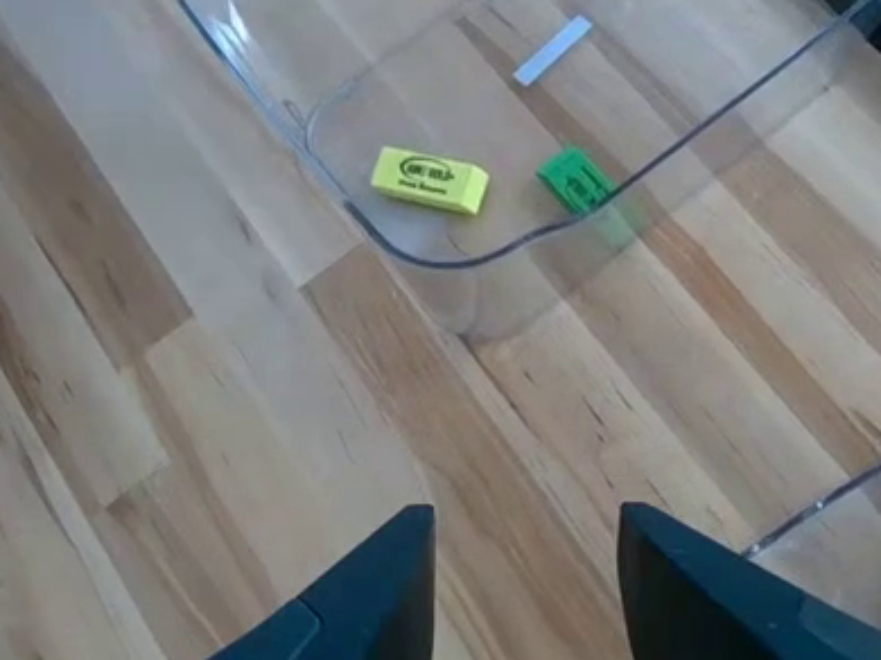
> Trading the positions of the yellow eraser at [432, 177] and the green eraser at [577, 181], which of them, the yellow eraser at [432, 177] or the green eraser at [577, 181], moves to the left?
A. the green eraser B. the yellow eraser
A. the green eraser
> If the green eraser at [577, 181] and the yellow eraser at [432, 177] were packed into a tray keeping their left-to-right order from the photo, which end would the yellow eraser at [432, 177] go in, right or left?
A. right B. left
B. left
